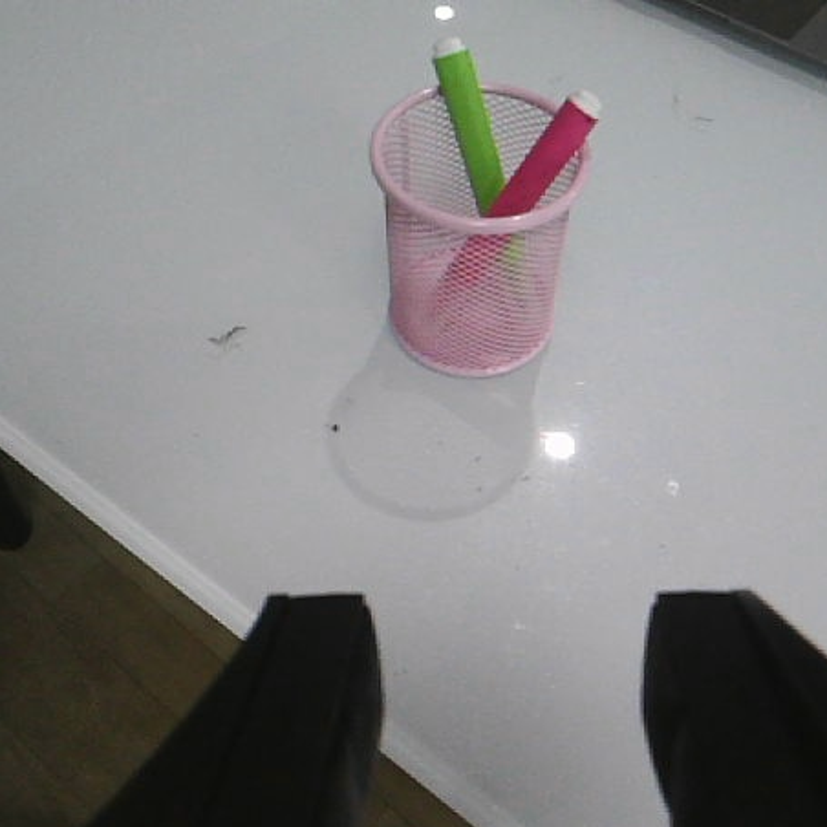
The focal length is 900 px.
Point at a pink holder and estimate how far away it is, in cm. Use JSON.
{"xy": [472, 279], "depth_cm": 36.8}
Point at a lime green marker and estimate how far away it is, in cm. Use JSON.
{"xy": [452, 59], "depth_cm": 36.3}
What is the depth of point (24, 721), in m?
1.097
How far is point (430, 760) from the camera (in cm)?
32.3
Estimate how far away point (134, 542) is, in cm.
36.5
